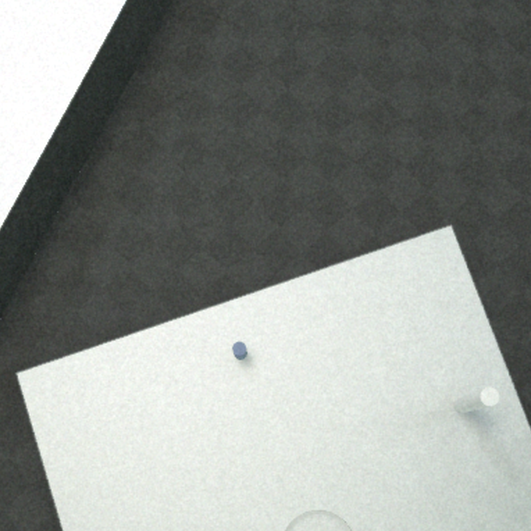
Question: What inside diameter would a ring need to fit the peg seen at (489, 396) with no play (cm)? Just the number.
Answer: 0.5

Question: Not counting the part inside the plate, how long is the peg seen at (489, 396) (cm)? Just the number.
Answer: 4.5

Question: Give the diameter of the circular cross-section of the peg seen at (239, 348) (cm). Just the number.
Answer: 0.4

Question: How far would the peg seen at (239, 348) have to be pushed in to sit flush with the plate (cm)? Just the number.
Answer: 1.5

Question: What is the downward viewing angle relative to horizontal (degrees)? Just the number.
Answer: 80

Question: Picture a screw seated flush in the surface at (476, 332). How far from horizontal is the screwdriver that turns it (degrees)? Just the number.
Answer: 90

